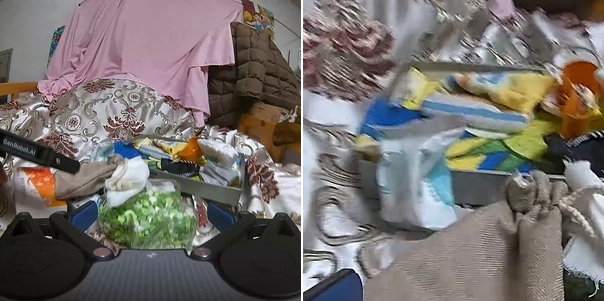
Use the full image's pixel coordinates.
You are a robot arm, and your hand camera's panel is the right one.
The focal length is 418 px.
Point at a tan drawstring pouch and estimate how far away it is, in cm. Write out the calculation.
Pixel: (485, 289)
Edge pixels: (391, 259), (563, 286)
Apparent span = sqrt((563 - 391)^2 + (286 - 259)^2) = 174 px
Physical span ≈ 9.0 cm
Depth = focal length * physical span / apparent span = 418 * 9.0 / 174 = 21.6 cm
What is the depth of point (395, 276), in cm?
20.4
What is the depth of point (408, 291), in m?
0.198
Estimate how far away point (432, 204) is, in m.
0.272
